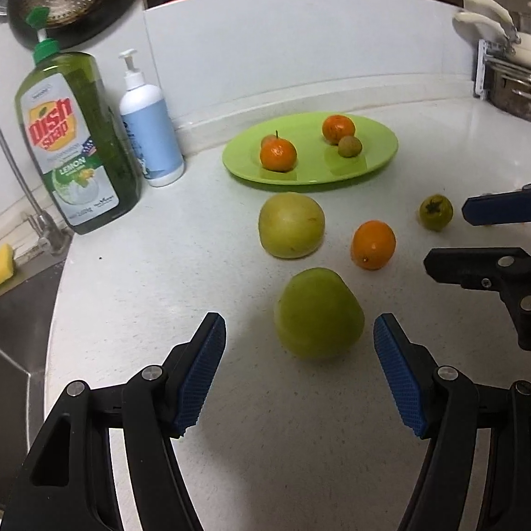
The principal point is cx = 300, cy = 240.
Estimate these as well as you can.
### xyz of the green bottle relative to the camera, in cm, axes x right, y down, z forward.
[-24.2, -12.1, 20.9]

